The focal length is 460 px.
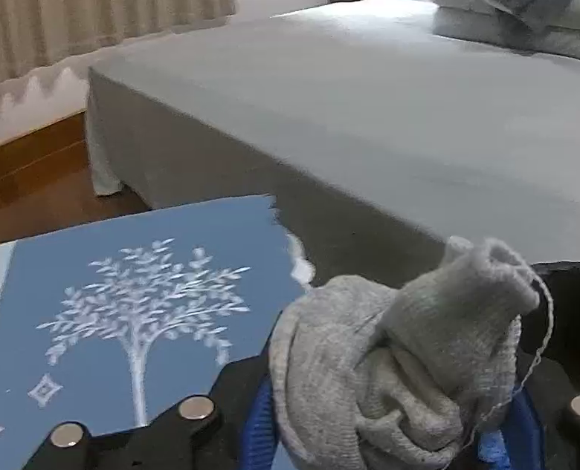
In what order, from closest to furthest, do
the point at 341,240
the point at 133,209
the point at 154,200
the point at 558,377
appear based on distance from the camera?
1. the point at 558,377
2. the point at 341,240
3. the point at 154,200
4. the point at 133,209

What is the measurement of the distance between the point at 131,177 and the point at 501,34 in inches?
52.56

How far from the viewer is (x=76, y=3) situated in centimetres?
169.8

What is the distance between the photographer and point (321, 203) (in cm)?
71.6

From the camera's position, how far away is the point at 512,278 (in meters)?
0.079

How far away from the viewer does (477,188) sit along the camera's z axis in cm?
58.1

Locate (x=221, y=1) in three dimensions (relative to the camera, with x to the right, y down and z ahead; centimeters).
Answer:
(-40.9, -119.3, 213.8)

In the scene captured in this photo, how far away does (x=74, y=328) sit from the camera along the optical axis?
1.236ft

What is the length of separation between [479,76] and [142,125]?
3.050ft

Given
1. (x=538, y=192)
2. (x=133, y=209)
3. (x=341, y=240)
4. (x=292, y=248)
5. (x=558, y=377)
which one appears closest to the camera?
(x=558, y=377)

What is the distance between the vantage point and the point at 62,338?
0.367 metres

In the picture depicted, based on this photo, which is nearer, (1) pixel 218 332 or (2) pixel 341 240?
(1) pixel 218 332

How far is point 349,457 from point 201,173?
986 millimetres

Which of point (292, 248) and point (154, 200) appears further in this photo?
point (154, 200)

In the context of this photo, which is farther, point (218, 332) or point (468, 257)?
point (218, 332)

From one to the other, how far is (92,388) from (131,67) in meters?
1.256

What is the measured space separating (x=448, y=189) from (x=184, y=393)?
1.460ft

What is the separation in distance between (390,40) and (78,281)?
4.276ft

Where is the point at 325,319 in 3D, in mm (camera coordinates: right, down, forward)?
(7, 19, 100)

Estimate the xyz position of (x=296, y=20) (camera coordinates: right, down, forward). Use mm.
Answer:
(-4, -890, 1759)

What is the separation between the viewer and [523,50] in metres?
1.240

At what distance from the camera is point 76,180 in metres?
1.837

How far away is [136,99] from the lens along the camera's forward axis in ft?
4.025
